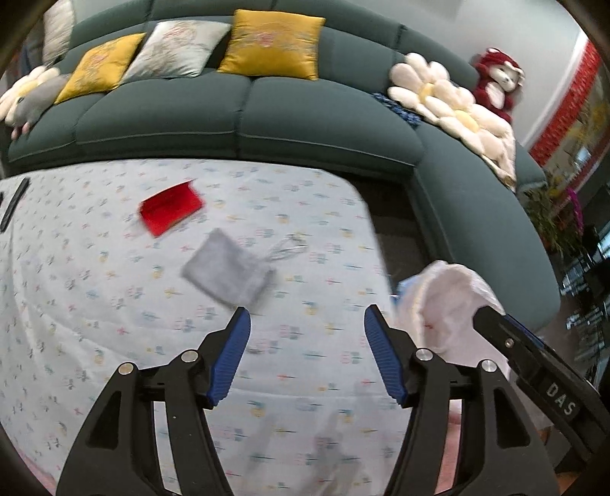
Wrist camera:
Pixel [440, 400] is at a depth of 0.052 meters.
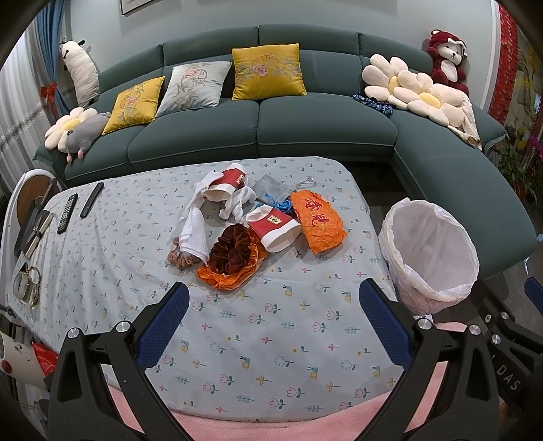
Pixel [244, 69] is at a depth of 1.006 meters.
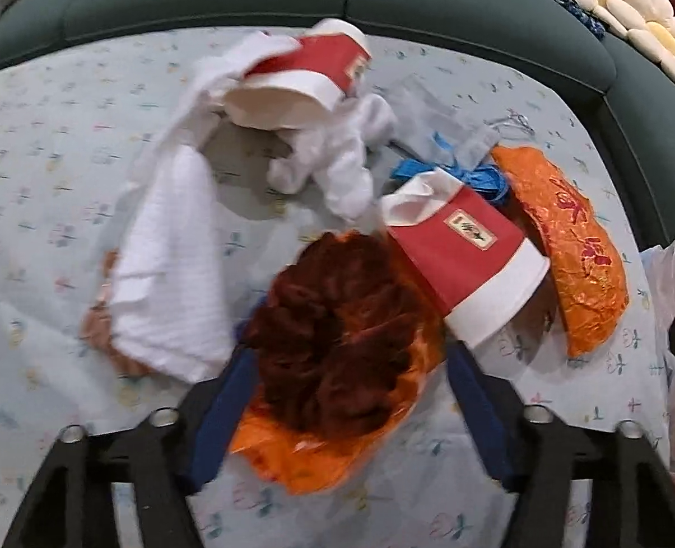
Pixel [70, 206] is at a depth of 0.185 meters.
